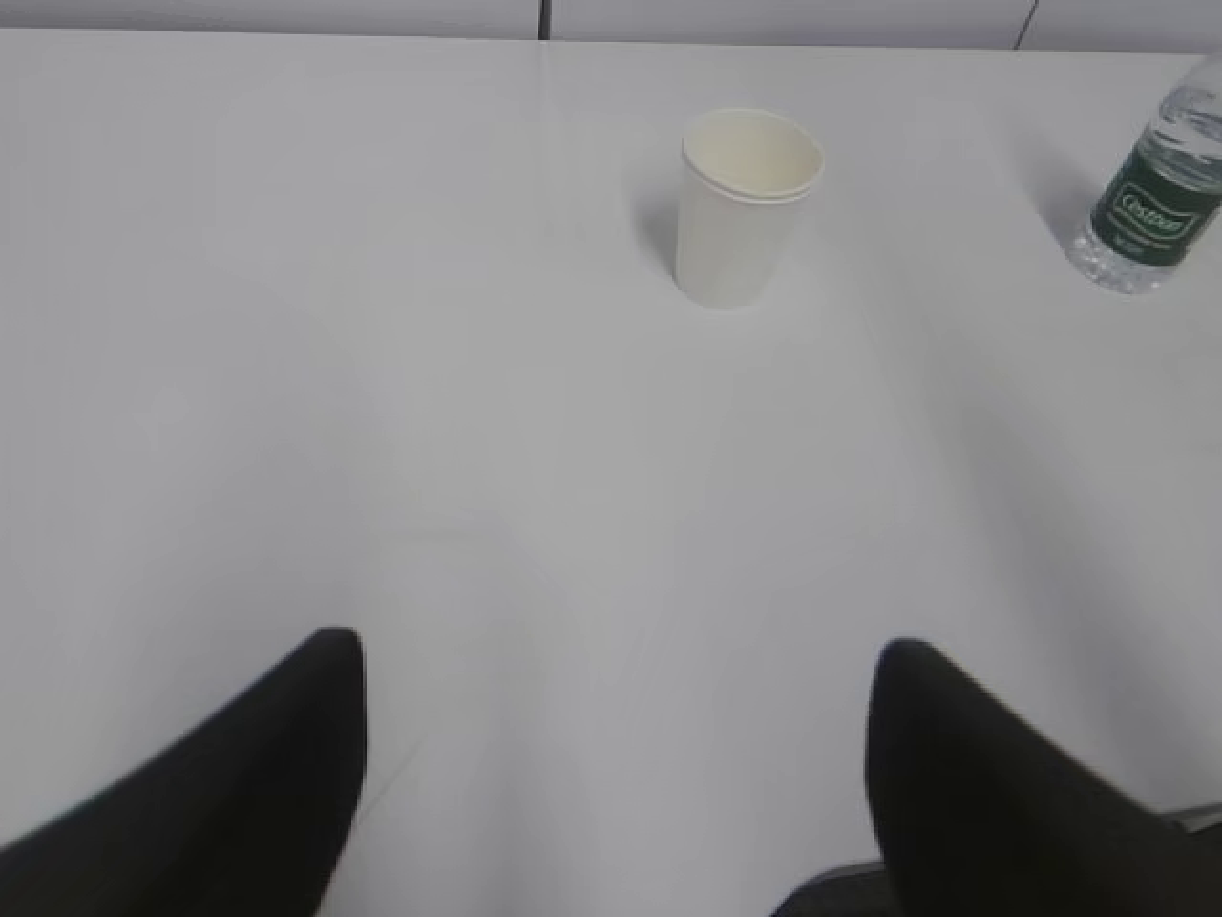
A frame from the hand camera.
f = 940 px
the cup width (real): 5.9 cm
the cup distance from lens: 44.9 cm
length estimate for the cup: 9.9 cm
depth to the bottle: 52.3 cm
